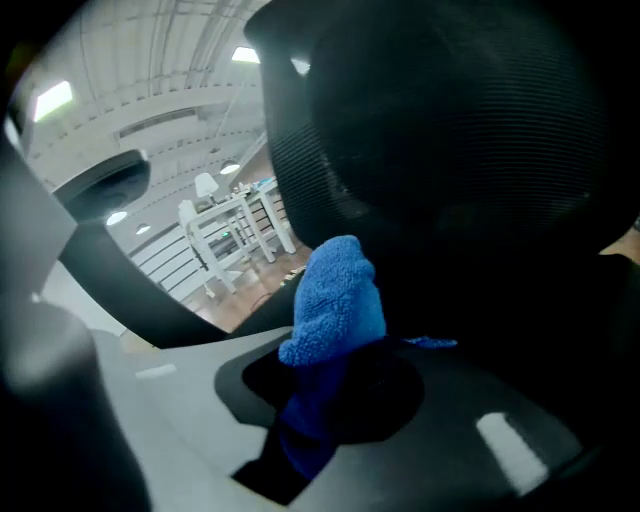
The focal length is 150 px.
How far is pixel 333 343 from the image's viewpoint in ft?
0.242

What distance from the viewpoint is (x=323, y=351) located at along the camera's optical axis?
73 millimetres

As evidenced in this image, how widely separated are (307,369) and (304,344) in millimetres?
21

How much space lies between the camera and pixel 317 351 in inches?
2.86

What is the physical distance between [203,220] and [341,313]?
4.581 ft

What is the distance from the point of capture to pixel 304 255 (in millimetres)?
1397

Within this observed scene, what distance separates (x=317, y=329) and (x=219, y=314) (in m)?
1.317

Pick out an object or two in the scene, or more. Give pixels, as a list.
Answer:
- cloth (339,301)

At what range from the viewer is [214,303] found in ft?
3.952

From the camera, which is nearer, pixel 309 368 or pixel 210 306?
pixel 309 368

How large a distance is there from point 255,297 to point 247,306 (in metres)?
0.094

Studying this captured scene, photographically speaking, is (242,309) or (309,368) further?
(242,309)

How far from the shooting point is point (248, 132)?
10.652 ft

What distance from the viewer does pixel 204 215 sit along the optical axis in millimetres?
1017

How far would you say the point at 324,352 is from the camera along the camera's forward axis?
0.073m

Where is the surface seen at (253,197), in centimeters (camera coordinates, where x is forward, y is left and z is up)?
(145.0, 72.4, 60.5)

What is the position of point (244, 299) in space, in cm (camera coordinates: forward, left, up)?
(109.1, 61.6, -35.0)
